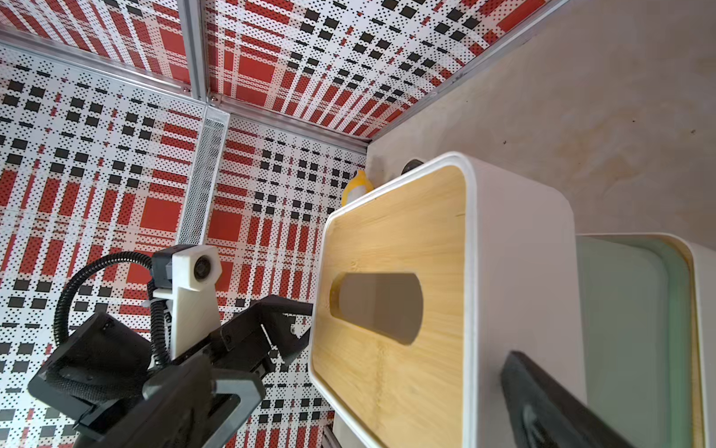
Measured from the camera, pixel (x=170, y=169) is 69 centimetres away.
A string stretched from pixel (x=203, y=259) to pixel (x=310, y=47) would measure 45 centimetres.
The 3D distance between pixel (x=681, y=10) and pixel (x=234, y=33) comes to 59 centimetres.
